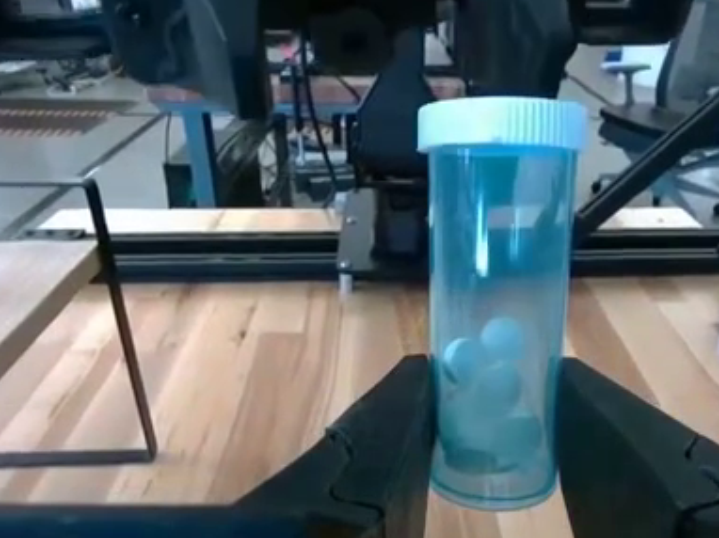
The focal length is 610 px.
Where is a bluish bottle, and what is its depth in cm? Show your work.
Location: (495, 315)
Endpoints: (501, 96), (501, 508)
Apparent span = 508 - 96 = 412 px
True span ~ 6.3 cm
Distance from the camera = focal length * true span / apparent span = 610 * 6.3 / 412 = 9.3 cm
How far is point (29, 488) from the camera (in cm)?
35.2
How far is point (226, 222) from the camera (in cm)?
68.8
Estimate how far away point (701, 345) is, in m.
0.505
